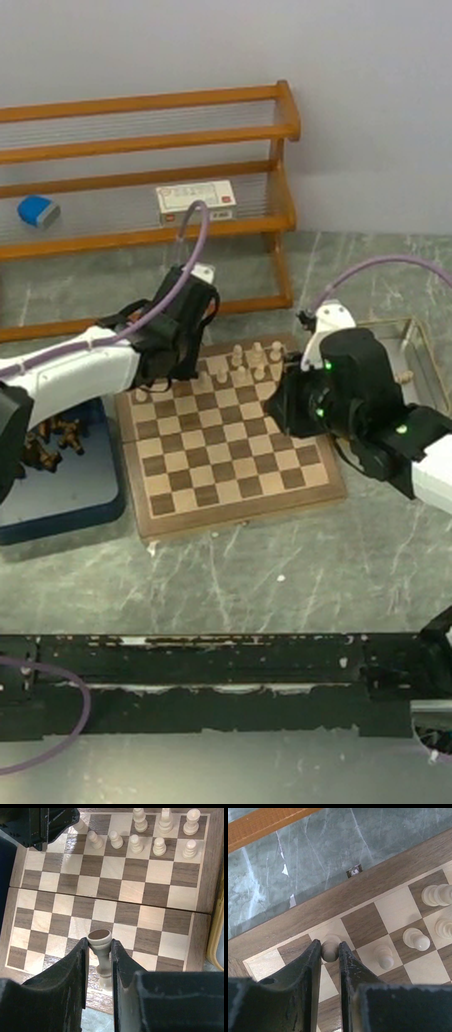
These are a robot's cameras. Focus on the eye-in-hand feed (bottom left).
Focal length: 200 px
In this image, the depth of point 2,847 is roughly 30.9 centimetres.
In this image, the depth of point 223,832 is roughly 23.9 centimetres.
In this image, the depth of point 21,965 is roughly 29.6 centimetres.
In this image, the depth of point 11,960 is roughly 30.1 centimetres.
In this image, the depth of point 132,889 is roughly 26.1 centimetres.
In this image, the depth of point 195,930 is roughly 23.8 centimetres.
